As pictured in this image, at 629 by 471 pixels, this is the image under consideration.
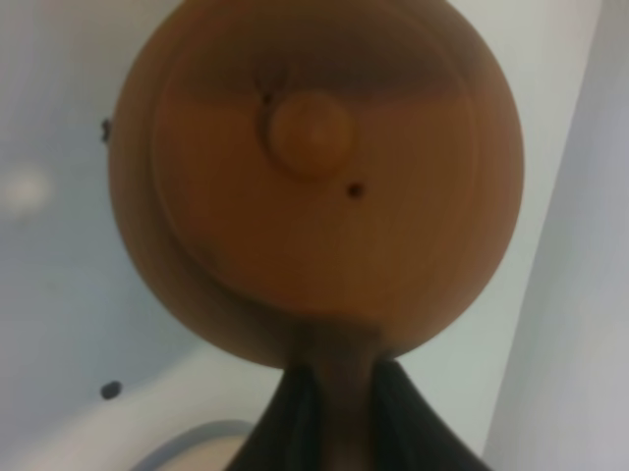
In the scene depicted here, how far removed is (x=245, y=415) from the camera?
10.19 inches

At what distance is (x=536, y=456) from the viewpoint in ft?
1.583

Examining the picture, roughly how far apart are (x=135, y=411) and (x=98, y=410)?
1.5 centimetres

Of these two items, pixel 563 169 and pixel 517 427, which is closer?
pixel 563 169

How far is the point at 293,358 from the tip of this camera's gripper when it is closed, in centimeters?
1.1

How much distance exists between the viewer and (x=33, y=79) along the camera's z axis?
15.1 centimetres

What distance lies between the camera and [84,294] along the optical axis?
0.599 ft

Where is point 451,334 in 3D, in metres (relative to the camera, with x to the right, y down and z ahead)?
(0.089, 0.064, 0.394)

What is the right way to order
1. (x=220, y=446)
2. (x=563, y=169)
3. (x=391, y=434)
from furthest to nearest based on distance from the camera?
1. (x=563, y=169)
2. (x=220, y=446)
3. (x=391, y=434)

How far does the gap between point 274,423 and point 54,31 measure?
0.377 ft

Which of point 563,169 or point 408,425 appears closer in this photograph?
point 408,425

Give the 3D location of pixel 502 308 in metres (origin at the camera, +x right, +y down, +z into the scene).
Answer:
(0.136, 0.053, 0.440)

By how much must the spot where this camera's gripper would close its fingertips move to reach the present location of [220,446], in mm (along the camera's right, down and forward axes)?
(-41, 56, 124)

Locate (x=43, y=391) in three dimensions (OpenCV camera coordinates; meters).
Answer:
(-0.083, 0.047, 0.185)

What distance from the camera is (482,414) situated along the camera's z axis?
0.484 meters

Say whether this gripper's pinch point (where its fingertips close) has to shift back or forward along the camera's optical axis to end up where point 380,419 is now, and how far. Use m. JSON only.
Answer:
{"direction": "back", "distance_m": 0.024}

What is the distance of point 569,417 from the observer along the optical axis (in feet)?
1.494

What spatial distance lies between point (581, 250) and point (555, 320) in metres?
0.058

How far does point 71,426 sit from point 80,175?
8.4 cm

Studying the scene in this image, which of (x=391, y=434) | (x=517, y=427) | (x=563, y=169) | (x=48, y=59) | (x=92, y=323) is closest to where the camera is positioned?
(x=391, y=434)

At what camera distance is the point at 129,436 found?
21.5 centimetres

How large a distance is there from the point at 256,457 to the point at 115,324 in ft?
0.409

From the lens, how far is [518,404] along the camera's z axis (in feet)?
1.589

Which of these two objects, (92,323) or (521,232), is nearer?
(92,323)

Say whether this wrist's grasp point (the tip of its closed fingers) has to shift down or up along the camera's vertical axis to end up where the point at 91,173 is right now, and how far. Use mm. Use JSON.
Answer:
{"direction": "up", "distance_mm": 48}

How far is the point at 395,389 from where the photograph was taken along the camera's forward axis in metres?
0.101

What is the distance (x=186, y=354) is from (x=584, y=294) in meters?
0.314
